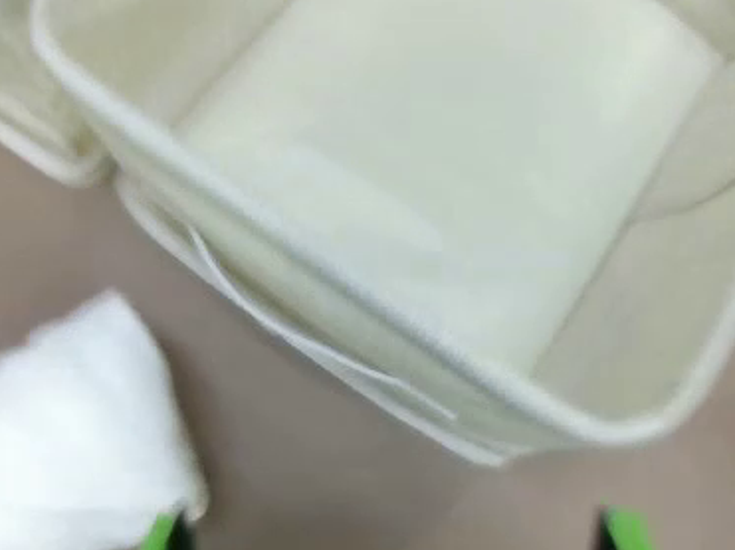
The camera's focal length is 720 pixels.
1. Where along the depth axis is the surface at <375, 531>, counting from the camera (millimetres)?
Approximately 294 mm.
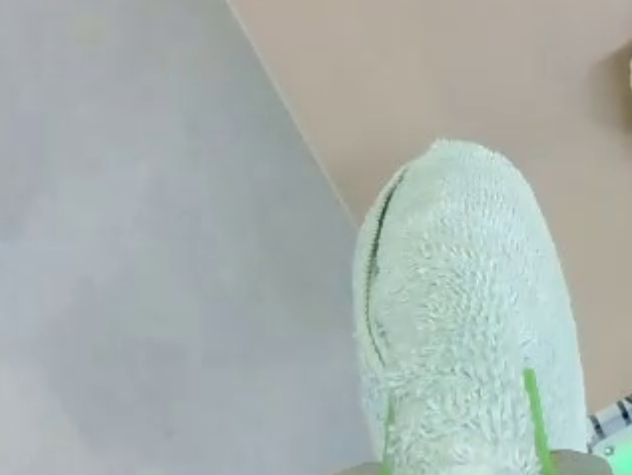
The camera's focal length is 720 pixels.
2. Where along the depth axis is the pale teal cone-shaped towel at <463, 310>, counting from the camera (millimetres)?
Approximately 139 mm.
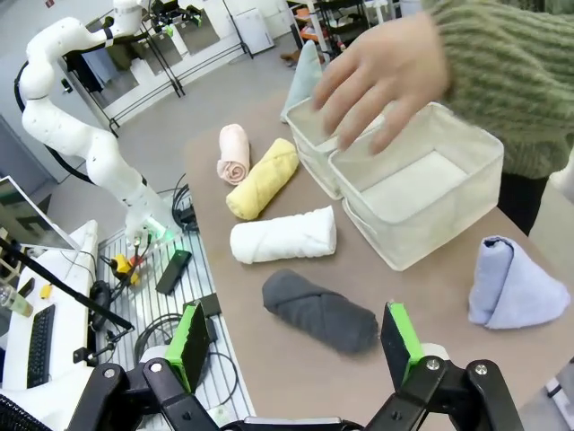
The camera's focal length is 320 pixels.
3. Where along the depth axis is the blue cone at <517, 287>, counting from the camera (millimetres)?
Approximately 366 mm.
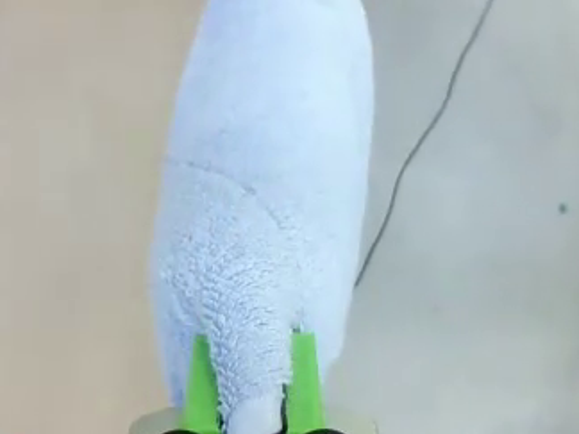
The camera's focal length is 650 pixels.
4. Where along the depth axis is the floor at <526, 206>, counting from the camera (millimetres)?
Approximately 1518 mm.
